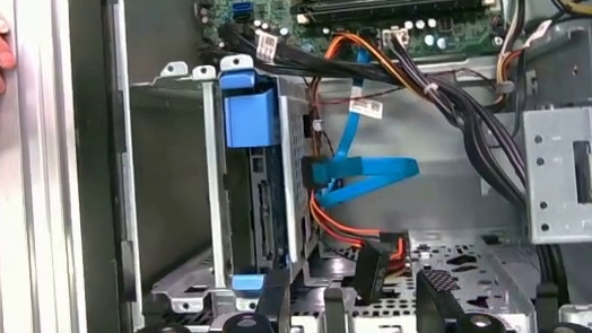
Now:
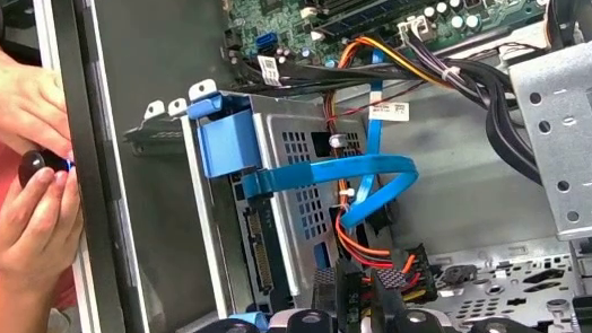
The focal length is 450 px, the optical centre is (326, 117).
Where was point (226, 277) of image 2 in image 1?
[228, 239]
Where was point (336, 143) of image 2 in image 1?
[318, 127]
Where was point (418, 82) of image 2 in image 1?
[395, 88]
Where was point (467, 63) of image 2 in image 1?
[443, 83]
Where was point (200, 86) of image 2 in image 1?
[234, 59]
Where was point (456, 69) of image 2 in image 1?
[435, 86]
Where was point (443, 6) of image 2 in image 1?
[422, 23]
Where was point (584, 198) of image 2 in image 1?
[555, 215]
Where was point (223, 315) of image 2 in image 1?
[222, 274]
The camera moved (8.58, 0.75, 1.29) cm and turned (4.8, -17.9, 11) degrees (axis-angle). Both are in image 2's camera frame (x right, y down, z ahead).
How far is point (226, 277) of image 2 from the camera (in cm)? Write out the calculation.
In image 1: (228, 239)
Lens distortion: small
Corrected for the turn = (228, 239) rotated by (-4.8, 17.9, -11) degrees = (398, 282)
Disparity in x = 398 - 226 = 172 px
Pixels from centre = 398 - 326 = 72 px
Depth = (focal length · move right - pixels from centre · move ahead) / disparity = (450 · 8.58 - 72 · 1.29) / 172 = (3861 - 92.88) / 172 = 3768.12 / 172 = 21.9 cm
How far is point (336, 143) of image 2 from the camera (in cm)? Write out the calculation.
In image 1: (318, 127)
Lens distortion: small
Corrected for the turn = (318, 127) rotated by (-4.8, 17.9, -11) degrees = (468, 154)
Disparity in x = 468 - 336 = 132 px
Pixels from centre = 468 - 326 = 142 px
Depth = (focal length · move right - pixels from centre · move ahead) / disparity = (450 · 8.58 - 142 · 1.29) / 132 = (3861 - 183.18) / 132 = 3677.82 / 132 = 27.9 cm
